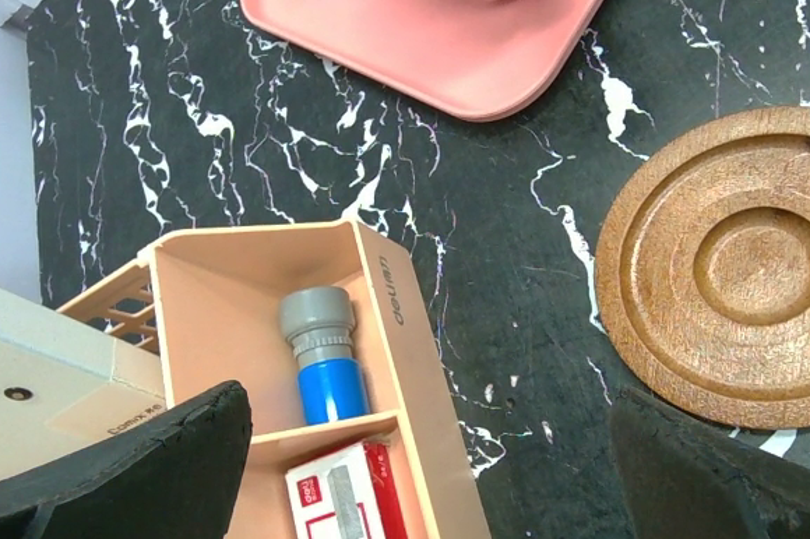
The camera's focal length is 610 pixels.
(1) Turn this picture through a full turn: is the small organizer box at <187, 300> then on the left or right of it?
A) left B) right
Solution: A)
(2) Cropping away the half of the image with the ringed coaster at <782, 250>, which half would be kept, right or left?
A) right B) left
Solution: B)
